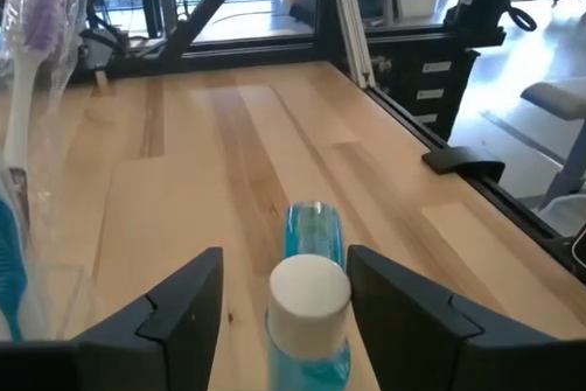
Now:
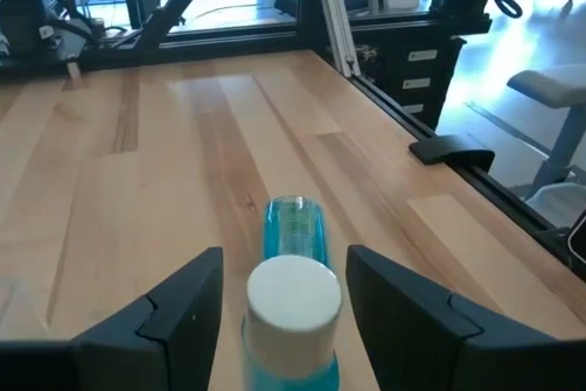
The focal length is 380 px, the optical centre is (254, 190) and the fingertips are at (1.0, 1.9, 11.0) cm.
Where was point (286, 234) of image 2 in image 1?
[306, 236]
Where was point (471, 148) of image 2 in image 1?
[482, 159]
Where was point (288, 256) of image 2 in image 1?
[305, 255]
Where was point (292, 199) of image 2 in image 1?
[311, 204]
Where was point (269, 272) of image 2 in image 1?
[288, 269]
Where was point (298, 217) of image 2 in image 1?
[316, 221]
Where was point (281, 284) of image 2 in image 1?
[299, 279]
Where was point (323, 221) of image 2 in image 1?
[340, 225]
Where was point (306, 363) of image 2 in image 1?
[322, 346]
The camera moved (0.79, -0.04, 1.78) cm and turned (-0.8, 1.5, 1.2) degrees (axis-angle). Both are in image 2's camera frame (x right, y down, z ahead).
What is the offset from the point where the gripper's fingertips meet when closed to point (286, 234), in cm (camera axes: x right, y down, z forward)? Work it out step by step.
Match in image 1: (306, 236)
Lens distortion: small
Corrected for the turn = (306, 236) rotated by (0.8, -1.5, -1.2) degrees = (297, 229)
Shift in x = 297 − 286 = 11 px
Pixels from centre = 297 − 254 = 43 px
Depth = (focal length × move right − pixels from centre × move ahead) ÷ shift = (380 × 0.79 − 43 × 1.78) ÷ 11 = (300.2 − 76.54) ÷ 11 = 223.66 ÷ 11 = 20.3 cm
Right of the camera = (x − centre x) × depth ÷ focal length = (286 − 254) × 20.3 ÷ 380 = 1.7 cm
Down from the camera = (y − centre y) × depth ÷ focal length = (234 − 190) × 20.3 ÷ 380 = 2.4 cm
From the fingertips = (right, down, depth) − fingertips = (1.7, 2.4, 20.3) − (1.0, 1.9, 11.0) = (0.7, 0.5, 9.3) cm
Between the fingers? no
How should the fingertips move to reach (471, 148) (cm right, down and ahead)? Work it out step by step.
Match in image 1: (482, 159)
Lens distortion: small
Corrected for the turn = (482, 159) rotated by (0.8, -1.5, -1.2) degrees = (468, 150)
Shift in x = 468 − 471 = -3 px, too small to triangulate
Depth by eye ≈ 29.1 cm
Right of the camera ≈ 16.8 cm
Down from the camera ≈ -3.2 cm
From the fingertips = (right, down, depth) − fingertips = (16.8, -3.2, 29.1) − (1.0, 1.9, 11.0) = (15.8, -5.1, 18.1) cm
Between the fingers? no
